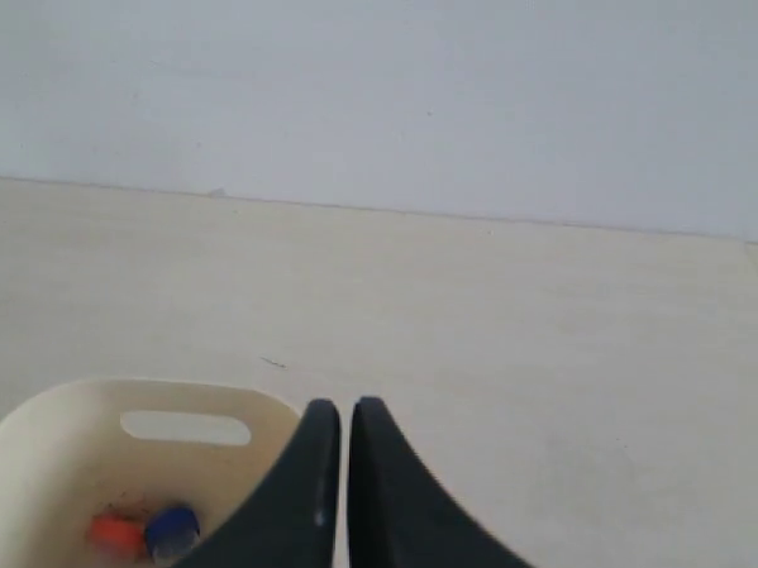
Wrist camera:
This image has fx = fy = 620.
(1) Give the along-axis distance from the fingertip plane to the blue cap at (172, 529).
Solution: 23 cm.
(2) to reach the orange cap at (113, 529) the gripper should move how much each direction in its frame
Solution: 15 cm left / 22 cm down / 22 cm forward.
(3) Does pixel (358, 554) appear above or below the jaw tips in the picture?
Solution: Below.
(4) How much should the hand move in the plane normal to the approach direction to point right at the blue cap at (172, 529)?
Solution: 11 cm left / 22 cm down.
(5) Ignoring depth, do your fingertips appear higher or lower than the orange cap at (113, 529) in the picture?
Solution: Higher.
